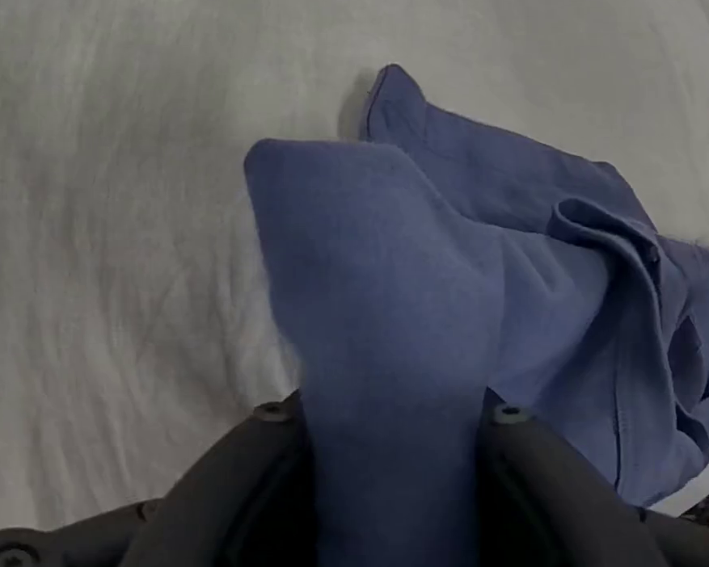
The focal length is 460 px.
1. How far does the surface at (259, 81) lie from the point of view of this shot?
approximately 14.8 centimeters
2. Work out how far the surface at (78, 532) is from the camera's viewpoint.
approximately 6.2 centimeters
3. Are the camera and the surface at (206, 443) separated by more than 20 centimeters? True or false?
false
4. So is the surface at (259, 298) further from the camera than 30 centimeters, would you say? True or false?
false
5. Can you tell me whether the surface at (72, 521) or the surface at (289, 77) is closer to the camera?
the surface at (72, 521)
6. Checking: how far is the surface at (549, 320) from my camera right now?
approximately 15.0 centimeters
